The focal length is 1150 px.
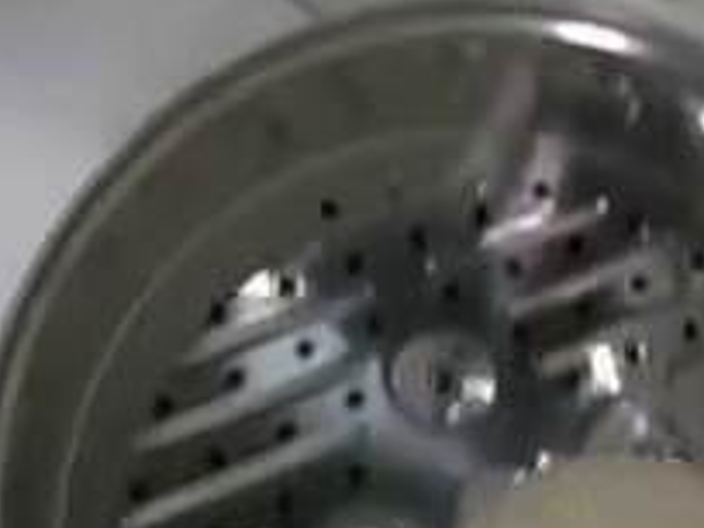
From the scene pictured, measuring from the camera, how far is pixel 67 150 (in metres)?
0.588

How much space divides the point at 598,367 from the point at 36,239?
0.296 metres

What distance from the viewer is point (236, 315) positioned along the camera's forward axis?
39.4 centimetres

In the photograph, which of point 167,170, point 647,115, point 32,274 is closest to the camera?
point 32,274

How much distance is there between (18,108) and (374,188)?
0.252 meters

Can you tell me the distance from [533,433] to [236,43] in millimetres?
314

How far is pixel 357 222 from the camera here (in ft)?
1.339

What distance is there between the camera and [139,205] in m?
0.353

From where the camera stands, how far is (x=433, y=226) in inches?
16.04

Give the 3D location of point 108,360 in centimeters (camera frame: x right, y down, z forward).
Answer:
(-7.5, 3.2, 38.1)

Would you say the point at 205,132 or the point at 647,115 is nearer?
the point at 205,132

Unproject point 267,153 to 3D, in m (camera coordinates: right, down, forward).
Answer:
(-0.026, -0.035, 0.393)

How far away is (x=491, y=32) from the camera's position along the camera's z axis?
1.190 ft

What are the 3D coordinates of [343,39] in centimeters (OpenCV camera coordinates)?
(-0.1, -6.6, 35.4)

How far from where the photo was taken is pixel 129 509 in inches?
14.54

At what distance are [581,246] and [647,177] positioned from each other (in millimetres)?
36

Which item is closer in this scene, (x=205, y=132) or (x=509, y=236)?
(x=205, y=132)

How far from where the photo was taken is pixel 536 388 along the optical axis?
38.5 centimetres

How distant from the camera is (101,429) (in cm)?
37.2

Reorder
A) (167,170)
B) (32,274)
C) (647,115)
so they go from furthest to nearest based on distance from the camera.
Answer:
(647,115) → (167,170) → (32,274)

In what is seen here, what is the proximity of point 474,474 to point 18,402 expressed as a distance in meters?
0.142

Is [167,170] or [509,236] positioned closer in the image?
[167,170]

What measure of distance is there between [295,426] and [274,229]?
0.070m
